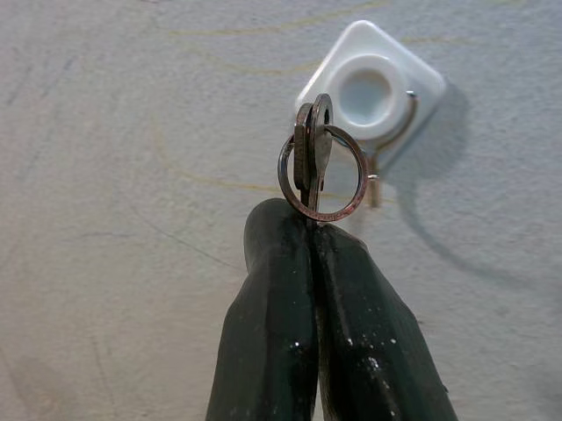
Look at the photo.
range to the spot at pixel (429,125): 14 cm
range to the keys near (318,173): 10 cm
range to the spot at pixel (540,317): 14 cm
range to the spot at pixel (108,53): 17 cm
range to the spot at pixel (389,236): 15 cm
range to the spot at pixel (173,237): 18 cm
